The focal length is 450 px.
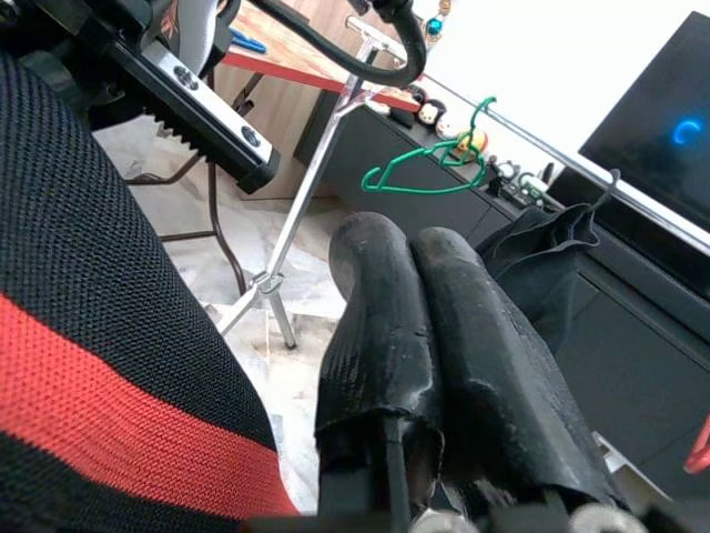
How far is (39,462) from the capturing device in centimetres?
7.5

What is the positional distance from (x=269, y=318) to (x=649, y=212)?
86.5cm

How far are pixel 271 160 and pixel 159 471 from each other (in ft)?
0.31

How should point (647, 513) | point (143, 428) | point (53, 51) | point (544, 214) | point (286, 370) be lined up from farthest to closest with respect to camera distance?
point (286, 370) → point (544, 214) → point (53, 51) → point (143, 428) → point (647, 513)

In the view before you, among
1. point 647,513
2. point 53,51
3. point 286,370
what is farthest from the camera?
point 286,370

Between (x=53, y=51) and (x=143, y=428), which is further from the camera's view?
(x=53, y=51)

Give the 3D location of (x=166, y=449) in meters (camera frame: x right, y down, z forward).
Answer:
(-0.040, 0.041, 0.094)

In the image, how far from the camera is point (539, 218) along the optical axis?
0.66m

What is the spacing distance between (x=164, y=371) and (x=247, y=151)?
7.1 cm

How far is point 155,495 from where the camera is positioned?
89mm

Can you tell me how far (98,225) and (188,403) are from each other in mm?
44

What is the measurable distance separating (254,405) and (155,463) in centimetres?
3.5

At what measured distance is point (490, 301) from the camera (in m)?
0.07

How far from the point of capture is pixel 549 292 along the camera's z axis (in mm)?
558

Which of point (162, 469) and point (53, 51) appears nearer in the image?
point (162, 469)

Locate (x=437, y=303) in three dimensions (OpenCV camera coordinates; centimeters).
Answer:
(1.2, 0.7, 6.6)

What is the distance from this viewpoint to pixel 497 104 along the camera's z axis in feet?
2.23

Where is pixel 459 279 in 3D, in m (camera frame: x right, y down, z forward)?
(0.016, 0.003, 0.069)

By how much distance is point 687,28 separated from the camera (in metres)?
1.08

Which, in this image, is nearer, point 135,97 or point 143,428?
point 143,428

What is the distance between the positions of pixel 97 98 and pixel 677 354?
116.9 centimetres

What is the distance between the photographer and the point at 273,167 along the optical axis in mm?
146

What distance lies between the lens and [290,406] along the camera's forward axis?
100.2cm
